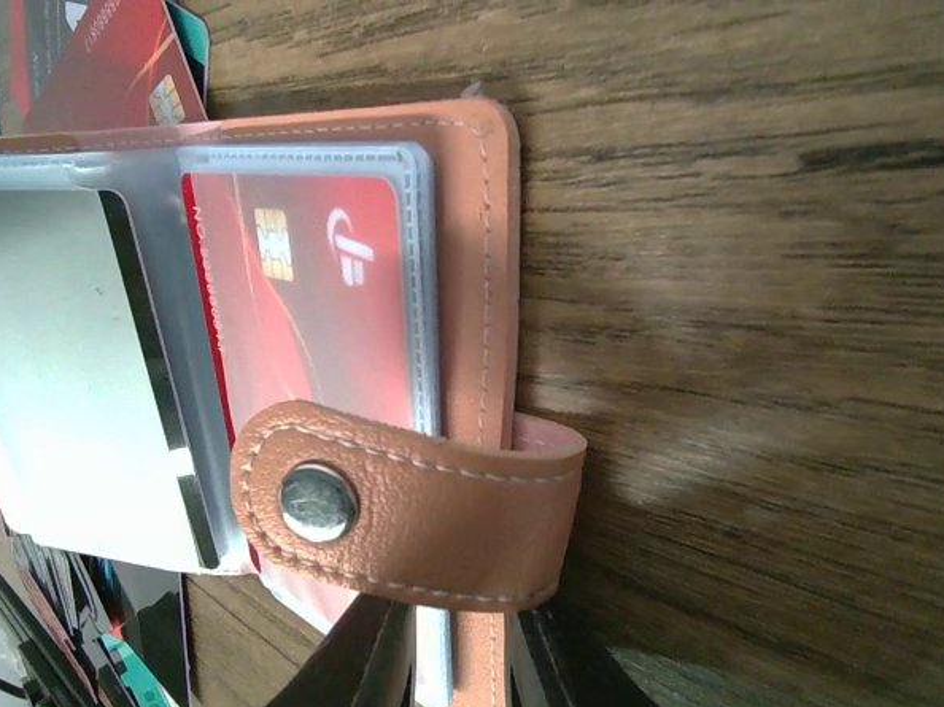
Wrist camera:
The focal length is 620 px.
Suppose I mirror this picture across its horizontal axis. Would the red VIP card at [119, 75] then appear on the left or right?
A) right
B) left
B)
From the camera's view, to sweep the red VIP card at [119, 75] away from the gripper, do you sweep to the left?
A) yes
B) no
A)
